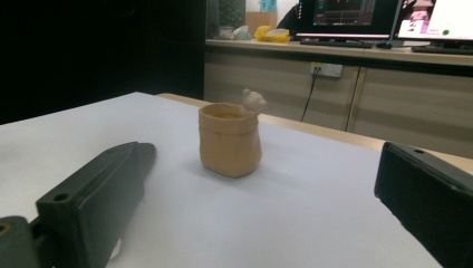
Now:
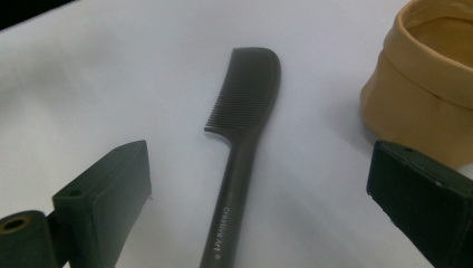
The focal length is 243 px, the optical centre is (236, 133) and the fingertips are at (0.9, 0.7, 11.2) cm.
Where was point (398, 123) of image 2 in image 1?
[213, 154]
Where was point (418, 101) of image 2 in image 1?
[215, 138]
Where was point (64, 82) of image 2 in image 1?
out of view
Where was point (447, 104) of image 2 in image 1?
[224, 135]
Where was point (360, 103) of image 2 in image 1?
[200, 156]
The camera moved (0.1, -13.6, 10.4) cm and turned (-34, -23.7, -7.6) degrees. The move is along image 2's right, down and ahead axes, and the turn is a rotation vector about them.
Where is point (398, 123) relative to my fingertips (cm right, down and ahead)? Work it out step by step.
Same point in image 1: (213, 154)
Lens distortion: small
With the camera's turn undone = (213, 154) rotated by (34, 23.7, 7.6) degrees = (332, -3)
Parallax in y = -3 - 123 = -126 px
Pixels from centre = -3 - 133 = -136 px
Depth = (focal length * move down - pixels from centre * move ahead) / parallax = (243 * (-13.6) - (-136) * 10.4) / (-126) = (-3304.8 - (-1414.4)) / (-126) = -1890.4 / (-126) = 15.0 cm
Right of the camera = (x - centre x) * depth / focal length = (398 - 236) * 15.0 / 243 = 10.0 cm
Down from the camera = (y - centre y) * depth / focal length = (123 - 133) * 15.0 / 243 = -0.6 cm
From the fingertips = (right, down, depth) - fingertips = (10.0, -0.6, 15.0) - (0.9, 0.7, 11.2) = (9.1, -1.3, 3.8) cm
If I closed now, would that point be between the fingertips? no
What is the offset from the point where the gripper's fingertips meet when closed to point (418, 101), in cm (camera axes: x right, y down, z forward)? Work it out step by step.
Same point in image 1: (215, 138)
Lens distortion: small
With the camera's turn undone = (215, 138) rotated by (34, 23.7, 7.6) degrees = (339, -26)
Parallax in y = -26 - 101 = -127 px
Pixels from centre = -26 - 133 = -159 px
Depth = (focal length * move down - pixels from centre * move ahead) / parallax = (243 * (-13.6) - (-159) * 10.4) / (-127) = (-3304.8 - (-1653.6)) / (-127) = -1651.2 / (-127) = 13.0 cm
Right of the camera: about 9.9 cm
Down from the camera: about -1.8 cm
From the fingertips = (right, down, depth) - fingertips = (9.9, -1.8, 13.0) - (0.9, 0.7, 11.2) = (9.0, -2.5, 1.8) cm
If I closed now, would that point be between the fingertips? no
